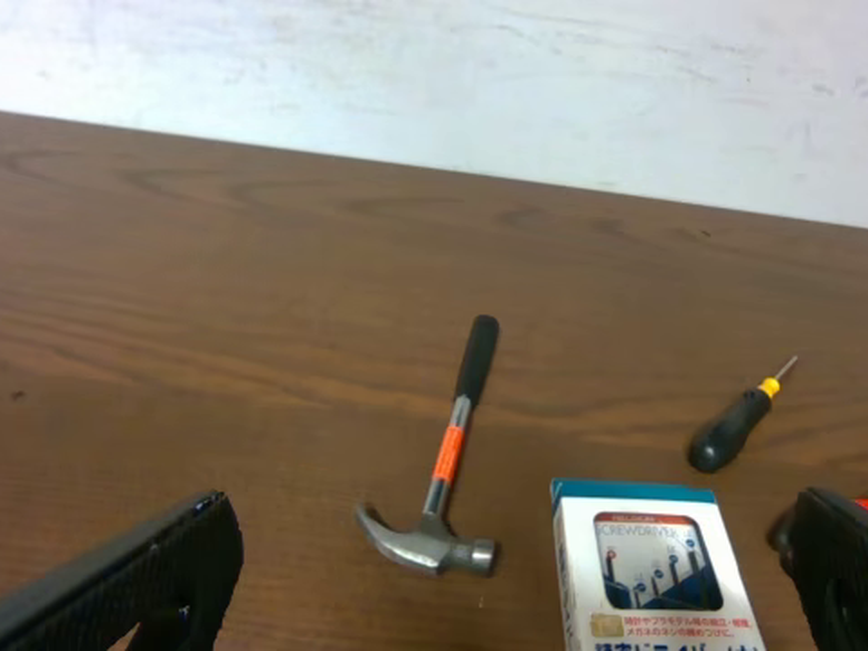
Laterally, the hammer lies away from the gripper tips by 1.3 in left.
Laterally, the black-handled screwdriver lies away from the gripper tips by 4.5 in right.
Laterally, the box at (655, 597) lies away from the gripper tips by 2.4 in right.
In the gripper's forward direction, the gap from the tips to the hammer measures 4.6 in.
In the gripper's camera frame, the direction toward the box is down.
